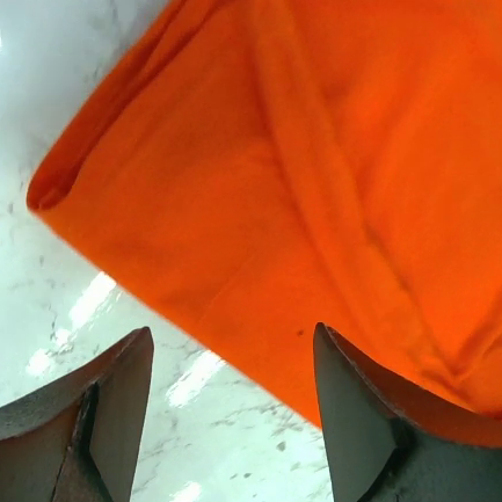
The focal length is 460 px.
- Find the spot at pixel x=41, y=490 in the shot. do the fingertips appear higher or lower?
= higher
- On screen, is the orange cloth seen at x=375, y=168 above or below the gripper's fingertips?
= above
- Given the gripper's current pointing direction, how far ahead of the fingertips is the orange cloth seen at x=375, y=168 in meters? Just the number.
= 0.122
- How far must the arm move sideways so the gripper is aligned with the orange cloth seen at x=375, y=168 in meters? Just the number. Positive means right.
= 0.077
